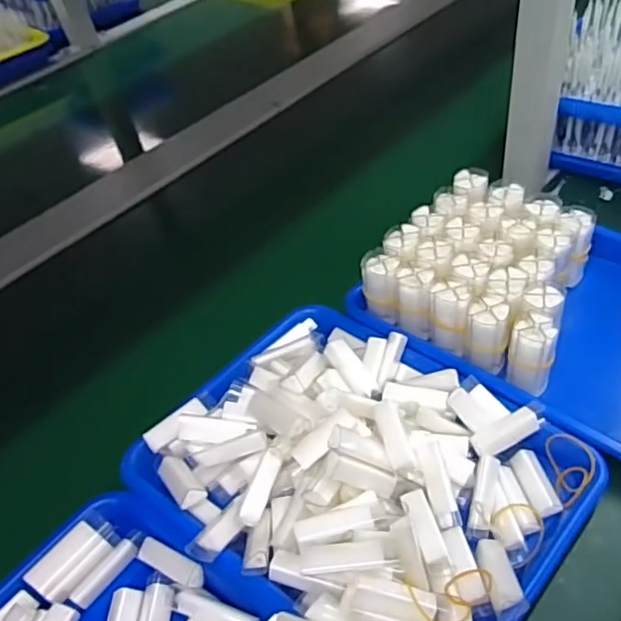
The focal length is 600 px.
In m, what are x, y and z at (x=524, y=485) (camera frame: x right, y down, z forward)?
(0.168, 0.137, 0.443)

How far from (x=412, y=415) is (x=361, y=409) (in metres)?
0.044

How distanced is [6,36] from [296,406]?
3.284 ft

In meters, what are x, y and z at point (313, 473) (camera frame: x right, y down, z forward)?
(0.003, 0.123, 0.442)

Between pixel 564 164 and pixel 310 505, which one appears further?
pixel 564 164

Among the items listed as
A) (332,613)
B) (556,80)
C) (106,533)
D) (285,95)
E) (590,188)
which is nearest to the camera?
(332,613)

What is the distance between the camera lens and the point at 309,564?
0.381 m

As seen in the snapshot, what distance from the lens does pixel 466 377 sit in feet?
1.632

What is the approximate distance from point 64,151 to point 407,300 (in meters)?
1.015

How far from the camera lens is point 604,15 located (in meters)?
0.746

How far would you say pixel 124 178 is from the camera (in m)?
0.940

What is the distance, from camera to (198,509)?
1.512 ft

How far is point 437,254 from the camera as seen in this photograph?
55.7 cm

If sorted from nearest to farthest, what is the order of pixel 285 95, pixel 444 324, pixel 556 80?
1. pixel 444 324
2. pixel 556 80
3. pixel 285 95

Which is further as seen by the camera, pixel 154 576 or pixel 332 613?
pixel 154 576

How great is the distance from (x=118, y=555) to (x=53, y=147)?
1.041 metres

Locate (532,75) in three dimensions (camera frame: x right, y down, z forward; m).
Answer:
(0.228, -0.236, 0.628)

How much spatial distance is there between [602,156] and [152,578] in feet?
2.206

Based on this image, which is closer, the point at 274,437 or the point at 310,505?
the point at 310,505

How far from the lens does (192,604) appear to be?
1.340 feet

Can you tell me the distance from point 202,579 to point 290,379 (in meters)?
0.167

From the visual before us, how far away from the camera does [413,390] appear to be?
0.491 m

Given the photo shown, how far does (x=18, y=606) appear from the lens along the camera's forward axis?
0.424 metres
